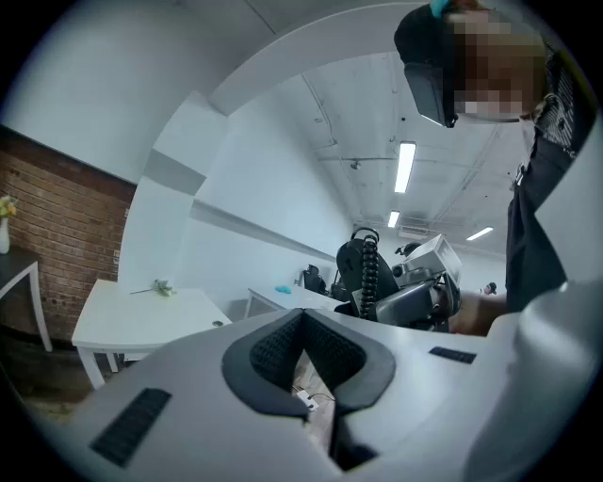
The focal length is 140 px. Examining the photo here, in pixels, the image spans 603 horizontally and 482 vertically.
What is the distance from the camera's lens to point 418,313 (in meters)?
0.114

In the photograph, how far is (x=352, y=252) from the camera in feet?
0.620

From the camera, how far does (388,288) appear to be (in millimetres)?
168

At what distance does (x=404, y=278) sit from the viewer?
0.206 meters

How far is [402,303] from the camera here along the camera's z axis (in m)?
0.119

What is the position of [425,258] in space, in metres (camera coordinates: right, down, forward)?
(0.190, 0.025, 0.176)

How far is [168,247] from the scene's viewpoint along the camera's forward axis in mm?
591

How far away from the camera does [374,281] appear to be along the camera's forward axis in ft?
0.463

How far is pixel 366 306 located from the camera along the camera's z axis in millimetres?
138

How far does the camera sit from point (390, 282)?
0.171m

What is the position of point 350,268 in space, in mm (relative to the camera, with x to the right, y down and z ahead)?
(71, 38, 193)

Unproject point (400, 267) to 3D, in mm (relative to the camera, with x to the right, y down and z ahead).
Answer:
(176, 45, 218)
